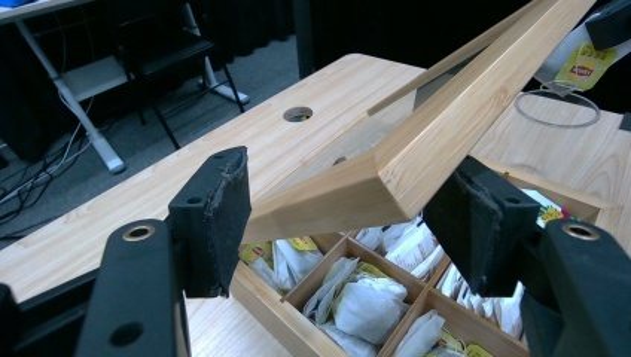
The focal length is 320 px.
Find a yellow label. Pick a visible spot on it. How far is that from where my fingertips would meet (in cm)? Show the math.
Where the fingertips would meet: at (344, 184), depth ≈ 11.2 cm
Yellow label: at (585, 66), depth ≈ 22.9 cm
Forward = object depth - fingertip depth = 22.9 - 11.2 = 11.7 cm
Right of the fingertips ≈ 18.3 cm
Down from the fingertips ≈ -8.2 cm
Distance = √(forward² + right² + down²) = √(11.7² + 18.3² + (-8.2)²) = 23.2 cm
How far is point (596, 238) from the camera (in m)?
0.065
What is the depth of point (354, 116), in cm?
51.3
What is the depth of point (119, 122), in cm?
197.7
